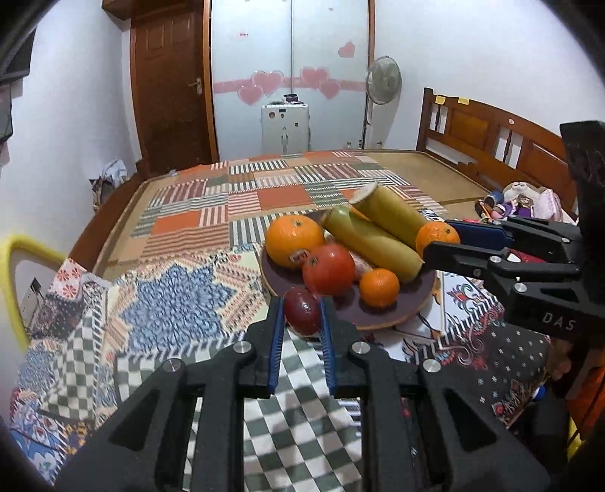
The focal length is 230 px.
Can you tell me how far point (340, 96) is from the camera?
1858 millimetres

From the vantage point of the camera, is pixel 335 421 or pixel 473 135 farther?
pixel 473 135

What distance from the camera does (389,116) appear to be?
5.796 feet

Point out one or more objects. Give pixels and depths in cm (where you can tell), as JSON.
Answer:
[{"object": "dark red plum", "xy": [303, 311], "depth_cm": 11.2}, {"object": "headboard", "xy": [492, 140]}, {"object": "red tomato", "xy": [328, 270], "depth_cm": 19.4}, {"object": "patchwork cloth", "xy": [212, 223], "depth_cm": 68.9}, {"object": "brown plate", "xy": [412, 303], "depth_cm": 19.6}, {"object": "white appliance", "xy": [286, 127], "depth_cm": 158.1}]

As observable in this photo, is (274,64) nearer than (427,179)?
No

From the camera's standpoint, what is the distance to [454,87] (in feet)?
3.384

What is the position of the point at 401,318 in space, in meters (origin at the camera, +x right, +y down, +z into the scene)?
(0.084, 0.063, 0.180)

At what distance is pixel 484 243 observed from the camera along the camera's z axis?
133 millimetres

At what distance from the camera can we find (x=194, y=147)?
2.254 meters

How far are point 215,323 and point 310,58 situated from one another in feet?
7.216

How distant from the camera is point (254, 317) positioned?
0.702ft

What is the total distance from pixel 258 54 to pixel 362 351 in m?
2.177

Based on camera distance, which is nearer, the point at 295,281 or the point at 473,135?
the point at 295,281

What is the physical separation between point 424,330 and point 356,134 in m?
2.314

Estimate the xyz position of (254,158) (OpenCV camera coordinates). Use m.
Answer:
(-0.273, -0.479, 1.214)

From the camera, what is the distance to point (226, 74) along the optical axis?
149.2 cm

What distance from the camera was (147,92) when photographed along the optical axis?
1676mm

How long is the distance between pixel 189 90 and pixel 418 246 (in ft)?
8.821
